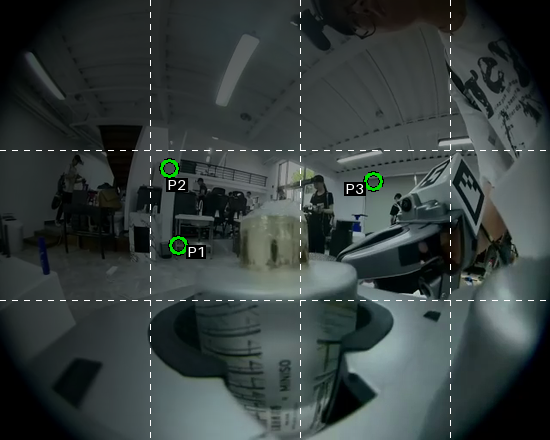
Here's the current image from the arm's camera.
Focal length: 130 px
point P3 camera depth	454 cm
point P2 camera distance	225 cm
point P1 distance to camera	228 cm
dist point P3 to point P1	681 cm
